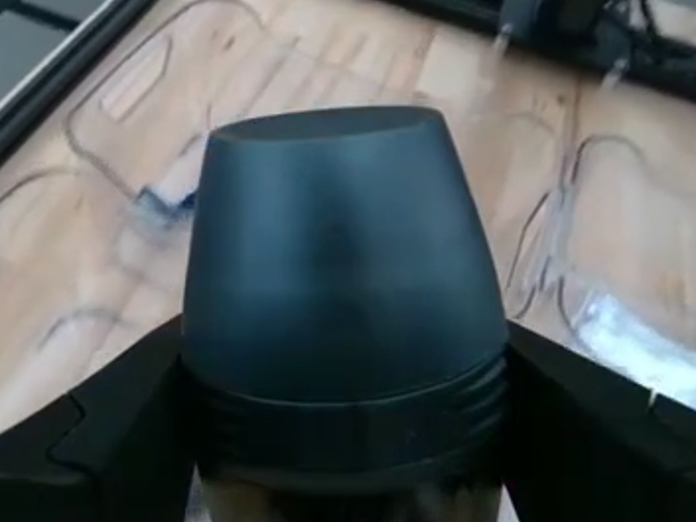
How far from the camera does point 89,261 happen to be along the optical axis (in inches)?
15.43

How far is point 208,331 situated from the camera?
81 mm

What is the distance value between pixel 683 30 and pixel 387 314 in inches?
29.47

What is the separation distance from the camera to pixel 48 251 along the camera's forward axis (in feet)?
1.277

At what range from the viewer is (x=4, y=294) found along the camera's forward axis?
14.38 inches

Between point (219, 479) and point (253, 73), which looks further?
point (253, 73)

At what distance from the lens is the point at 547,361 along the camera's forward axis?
89mm

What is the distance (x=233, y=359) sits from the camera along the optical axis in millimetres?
79

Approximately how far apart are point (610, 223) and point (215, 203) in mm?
479

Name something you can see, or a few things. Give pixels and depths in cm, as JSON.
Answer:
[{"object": "dark grey tube", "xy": [344, 322], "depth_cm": 7.6}]

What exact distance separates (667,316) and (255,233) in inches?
17.86

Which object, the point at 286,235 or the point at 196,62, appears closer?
the point at 286,235

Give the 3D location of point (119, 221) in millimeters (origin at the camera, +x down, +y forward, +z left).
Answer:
(-26, 413, 153)

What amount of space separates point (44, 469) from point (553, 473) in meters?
0.060

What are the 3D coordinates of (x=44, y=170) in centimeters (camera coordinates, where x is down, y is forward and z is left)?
(-6.3, 42.7, 21.3)

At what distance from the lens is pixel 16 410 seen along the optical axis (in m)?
0.329

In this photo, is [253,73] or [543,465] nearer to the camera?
[543,465]

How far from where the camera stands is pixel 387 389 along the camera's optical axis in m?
0.077
